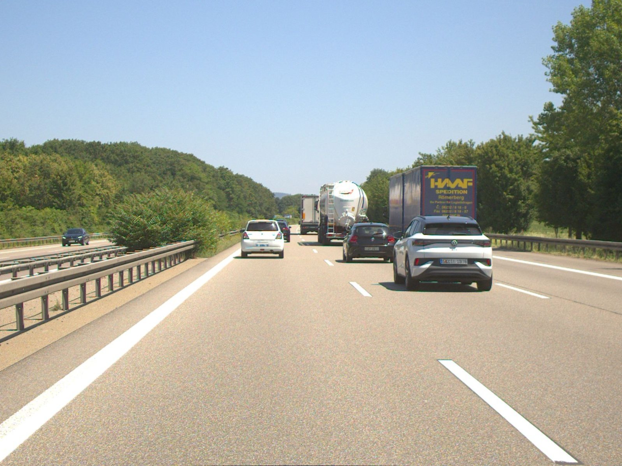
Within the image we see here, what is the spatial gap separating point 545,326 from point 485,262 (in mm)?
7608

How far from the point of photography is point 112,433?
9409mm

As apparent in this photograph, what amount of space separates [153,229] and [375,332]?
3204cm

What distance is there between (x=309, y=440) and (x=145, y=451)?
1.14 m

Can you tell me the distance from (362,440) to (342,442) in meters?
0.28

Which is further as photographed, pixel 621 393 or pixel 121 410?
pixel 621 393

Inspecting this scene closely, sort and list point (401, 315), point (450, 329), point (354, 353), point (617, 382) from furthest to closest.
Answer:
1. point (401, 315)
2. point (450, 329)
3. point (354, 353)
4. point (617, 382)

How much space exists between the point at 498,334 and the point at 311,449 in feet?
30.8

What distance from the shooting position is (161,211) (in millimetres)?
50176

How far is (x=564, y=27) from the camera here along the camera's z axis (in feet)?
234

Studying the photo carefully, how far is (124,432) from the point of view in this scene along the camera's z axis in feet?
31.2

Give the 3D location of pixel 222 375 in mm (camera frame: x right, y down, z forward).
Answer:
(-859, 1371, 12884)

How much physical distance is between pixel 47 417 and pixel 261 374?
9.59ft

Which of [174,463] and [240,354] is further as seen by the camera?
[240,354]

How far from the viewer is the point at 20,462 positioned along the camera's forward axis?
27.2 feet

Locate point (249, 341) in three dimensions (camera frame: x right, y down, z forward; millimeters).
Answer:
(-761, 1334, 16489)

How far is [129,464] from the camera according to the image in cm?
824

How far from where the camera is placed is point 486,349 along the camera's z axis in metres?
15.6

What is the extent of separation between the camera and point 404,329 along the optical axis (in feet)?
60.1

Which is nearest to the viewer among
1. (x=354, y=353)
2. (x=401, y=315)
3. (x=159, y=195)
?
(x=354, y=353)

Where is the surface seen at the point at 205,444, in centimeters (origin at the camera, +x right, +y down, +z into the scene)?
(-71, 142, 899)

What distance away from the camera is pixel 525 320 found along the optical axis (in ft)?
66.1

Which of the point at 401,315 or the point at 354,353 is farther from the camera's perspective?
the point at 401,315
